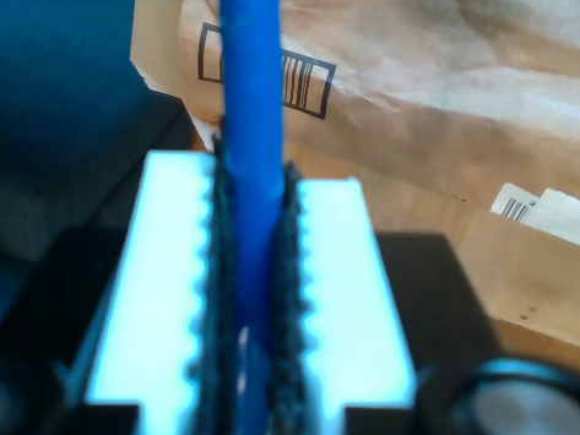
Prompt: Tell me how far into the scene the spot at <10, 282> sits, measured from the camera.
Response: approx. 1.014 m

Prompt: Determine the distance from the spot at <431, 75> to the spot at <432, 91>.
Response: approx. 0.009 m

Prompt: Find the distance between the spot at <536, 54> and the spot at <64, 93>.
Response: approx. 0.811 m

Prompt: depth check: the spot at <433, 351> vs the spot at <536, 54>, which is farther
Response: the spot at <536, 54>

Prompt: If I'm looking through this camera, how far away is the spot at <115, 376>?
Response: approx. 0.072 m

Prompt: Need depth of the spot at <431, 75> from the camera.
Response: approx. 0.389 m

